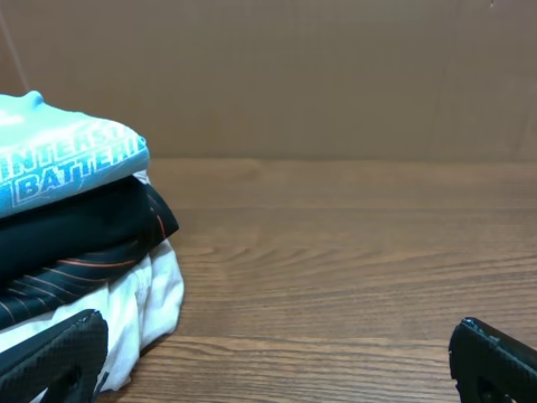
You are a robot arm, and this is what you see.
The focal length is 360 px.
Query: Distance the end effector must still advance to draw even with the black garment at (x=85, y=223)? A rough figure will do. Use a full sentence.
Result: For the fingertips to be even with the black garment at (x=85, y=223), the arm must advance 154 mm.
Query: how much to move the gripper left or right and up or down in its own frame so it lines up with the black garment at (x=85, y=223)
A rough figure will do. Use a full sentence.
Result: The alignment correction needed for the black garment at (x=85, y=223) in the gripper frame is 139 mm left and 55 mm down.
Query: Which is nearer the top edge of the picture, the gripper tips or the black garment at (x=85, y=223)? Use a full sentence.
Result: The black garment at (x=85, y=223) is closer to the top edge than the gripper tips.
